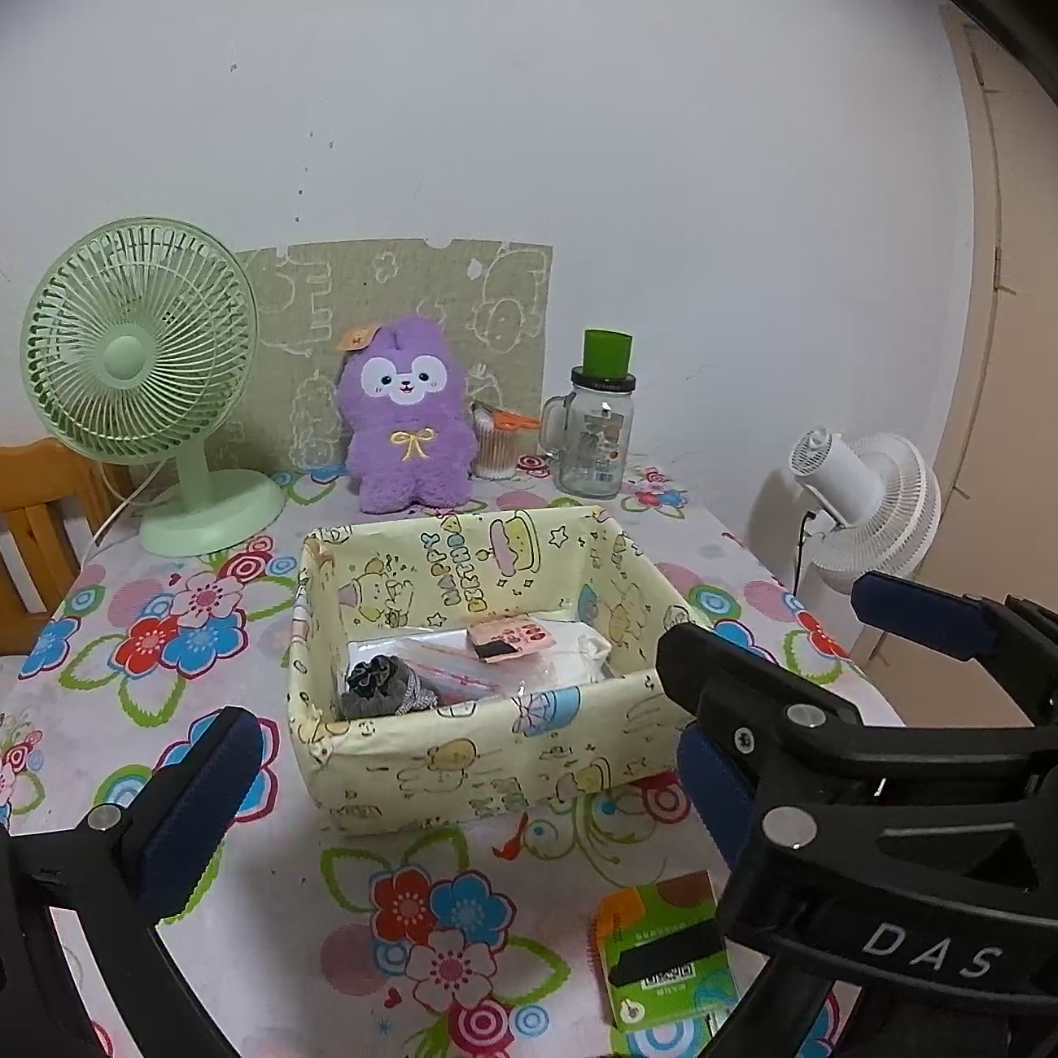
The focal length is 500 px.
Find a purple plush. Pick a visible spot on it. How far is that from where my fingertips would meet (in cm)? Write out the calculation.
Where the fingertips would meet: pixel (466, 699), depth ≈ 13.1 cm
Purple plush: pixel (401, 391), depth ≈ 49.5 cm
Forward = object depth - fingertip depth = 49.5 - 13.1 = 36.4 cm
Right of the fingertips ≈ -6.8 cm
Down from the fingertips ≈ -22.0 cm
Total distance = √(forward² + right² + down²) = √(36.4² + (-6.8)² + (-22.0)²) = 43.1 cm
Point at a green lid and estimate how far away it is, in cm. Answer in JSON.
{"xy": [605, 347], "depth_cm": 47.5}
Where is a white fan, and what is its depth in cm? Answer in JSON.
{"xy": [876, 487], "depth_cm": 59.1}
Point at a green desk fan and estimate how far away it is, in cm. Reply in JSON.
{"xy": [138, 328], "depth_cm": 28.7}
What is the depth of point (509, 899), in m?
0.207
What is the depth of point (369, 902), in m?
0.203
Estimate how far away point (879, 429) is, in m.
0.774
